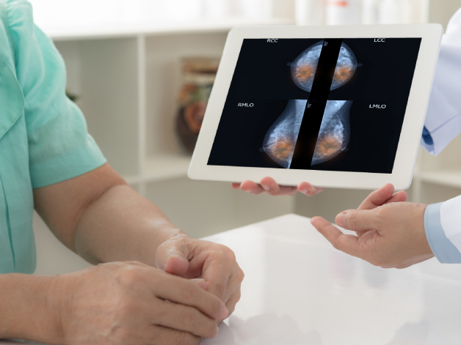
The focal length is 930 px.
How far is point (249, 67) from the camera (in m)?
1.002
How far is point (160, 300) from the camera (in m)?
0.791
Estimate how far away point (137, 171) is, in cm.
166.8
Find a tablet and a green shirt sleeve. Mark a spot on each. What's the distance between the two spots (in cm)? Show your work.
Tablet: at (318, 105), depth ≈ 95.6 cm
Green shirt sleeve: at (48, 104), depth ≈ 100.9 cm
Offset in the image plane ≈ 29.2 cm
Depth offset = 100.9 − 95.6 = 5.3 cm
Total distance = √(offset in the image plane² + depth offset²) = √(29.2² + 5.3²) = 29.7 cm
